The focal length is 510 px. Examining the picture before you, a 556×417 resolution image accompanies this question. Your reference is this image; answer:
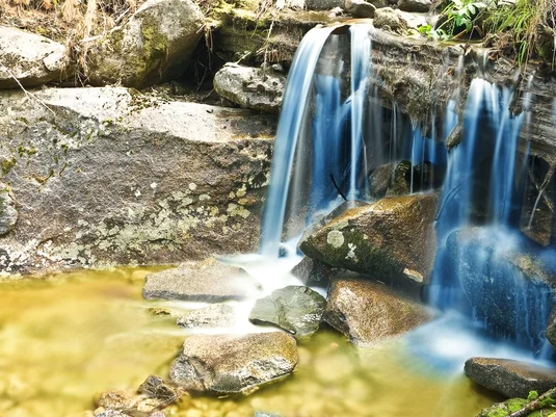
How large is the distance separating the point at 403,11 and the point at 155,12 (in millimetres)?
3134

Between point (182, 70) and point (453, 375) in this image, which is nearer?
point (453, 375)

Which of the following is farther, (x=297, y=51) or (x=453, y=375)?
(x=297, y=51)

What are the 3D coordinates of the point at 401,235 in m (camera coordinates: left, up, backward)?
(-1.17, -0.26, -4.78)

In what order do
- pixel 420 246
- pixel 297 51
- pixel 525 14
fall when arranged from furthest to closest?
pixel 297 51 → pixel 420 246 → pixel 525 14

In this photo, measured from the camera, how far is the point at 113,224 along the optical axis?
18.4ft

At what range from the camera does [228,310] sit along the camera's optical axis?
15.2 ft

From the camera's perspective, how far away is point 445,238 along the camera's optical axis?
4934 mm

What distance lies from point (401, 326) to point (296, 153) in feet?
7.89

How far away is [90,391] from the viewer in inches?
146

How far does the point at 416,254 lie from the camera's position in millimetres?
4819

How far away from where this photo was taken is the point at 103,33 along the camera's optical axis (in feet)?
19.7

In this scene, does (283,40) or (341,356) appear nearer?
(341,356)

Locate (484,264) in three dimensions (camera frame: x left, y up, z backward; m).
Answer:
(-1.81, -0.49, -4.42)

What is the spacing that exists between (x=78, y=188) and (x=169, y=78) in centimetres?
204

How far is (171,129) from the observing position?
18.4ft

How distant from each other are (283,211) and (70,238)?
2367 mm

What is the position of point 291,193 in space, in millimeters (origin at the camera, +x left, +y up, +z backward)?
(-161, 173, -6030)

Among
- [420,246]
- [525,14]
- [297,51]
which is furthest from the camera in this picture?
[297,51]

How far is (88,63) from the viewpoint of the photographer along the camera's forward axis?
579cm

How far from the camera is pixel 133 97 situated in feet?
18.8

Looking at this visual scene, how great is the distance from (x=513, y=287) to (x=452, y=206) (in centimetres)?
104

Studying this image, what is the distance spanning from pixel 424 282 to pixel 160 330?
2.49 meters
